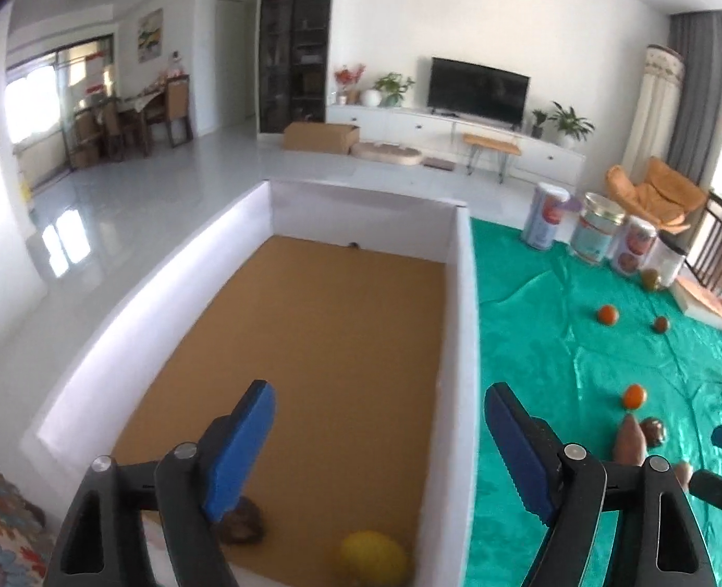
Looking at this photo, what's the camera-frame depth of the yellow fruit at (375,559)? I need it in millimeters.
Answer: Approximately 145mm
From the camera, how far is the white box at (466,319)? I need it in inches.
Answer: Approximately 9.3in
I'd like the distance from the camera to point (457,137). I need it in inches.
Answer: Approximately 95.6in
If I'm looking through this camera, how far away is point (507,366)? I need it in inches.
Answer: Approximately 12.6in
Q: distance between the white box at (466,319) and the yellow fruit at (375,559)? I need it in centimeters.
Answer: Approximately 18.3cm
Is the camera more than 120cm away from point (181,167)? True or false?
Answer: True
